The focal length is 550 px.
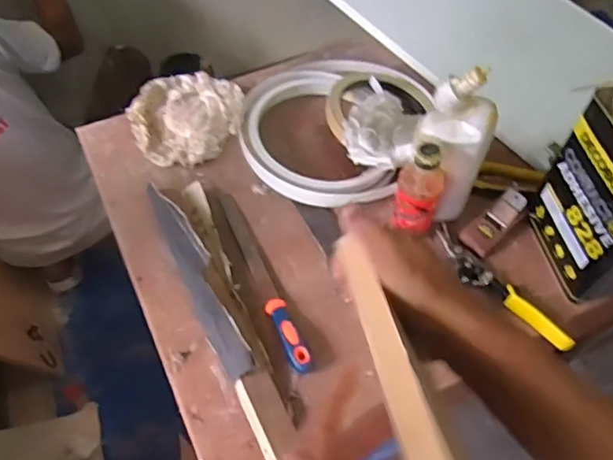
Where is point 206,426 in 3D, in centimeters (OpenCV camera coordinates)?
(-11.7, 23.1, 65.8)

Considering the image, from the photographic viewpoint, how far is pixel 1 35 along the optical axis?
102.4 centimetres

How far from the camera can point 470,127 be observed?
0.638 metres

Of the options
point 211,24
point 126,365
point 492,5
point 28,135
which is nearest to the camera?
point 492,5

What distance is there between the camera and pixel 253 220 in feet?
2.630

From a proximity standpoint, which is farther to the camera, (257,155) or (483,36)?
(483,36)

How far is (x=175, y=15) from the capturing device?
77.02 inches

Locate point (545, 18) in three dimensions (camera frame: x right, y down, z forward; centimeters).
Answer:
(43.2, -38.2, 96.8)

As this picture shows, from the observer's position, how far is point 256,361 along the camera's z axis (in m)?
0.664

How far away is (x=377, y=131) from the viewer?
80.7cm

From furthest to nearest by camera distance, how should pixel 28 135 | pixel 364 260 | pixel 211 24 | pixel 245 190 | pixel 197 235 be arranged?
pixel 211 24
pixel 28 135
pixel 245 190
pixel 197 235
pixel 364 260

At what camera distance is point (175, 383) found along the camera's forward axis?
0.686m

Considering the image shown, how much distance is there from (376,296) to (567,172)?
442mm

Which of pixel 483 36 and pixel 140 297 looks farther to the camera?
pixel 483 36

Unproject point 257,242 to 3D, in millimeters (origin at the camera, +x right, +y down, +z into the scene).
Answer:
(-68, 17, 782)

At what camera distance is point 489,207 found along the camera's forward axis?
0.809 metres

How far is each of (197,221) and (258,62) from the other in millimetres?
1380

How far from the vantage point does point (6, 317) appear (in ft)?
4.330

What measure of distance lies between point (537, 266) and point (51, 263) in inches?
44.25

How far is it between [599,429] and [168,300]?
558mm

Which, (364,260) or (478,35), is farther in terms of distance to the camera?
(478,35)

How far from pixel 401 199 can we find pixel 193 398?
0.355 metres

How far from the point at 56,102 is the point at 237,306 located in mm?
1191
